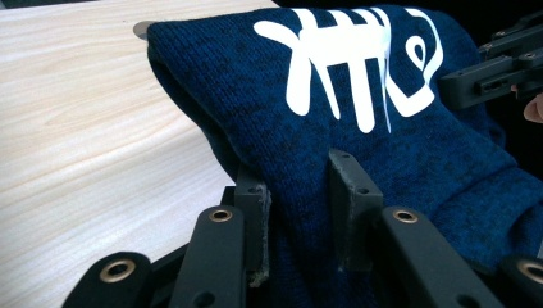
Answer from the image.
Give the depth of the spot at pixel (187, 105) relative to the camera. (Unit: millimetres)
Approximately 94 millimetres.
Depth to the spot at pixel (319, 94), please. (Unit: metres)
Roughly 0.098 metres.
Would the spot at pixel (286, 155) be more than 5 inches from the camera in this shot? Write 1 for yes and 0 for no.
0
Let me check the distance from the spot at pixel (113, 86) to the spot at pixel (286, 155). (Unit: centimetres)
27.7 centimetres
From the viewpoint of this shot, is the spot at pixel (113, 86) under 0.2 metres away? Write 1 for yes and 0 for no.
0
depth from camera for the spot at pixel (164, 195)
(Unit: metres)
Maybe 0.236 metres.
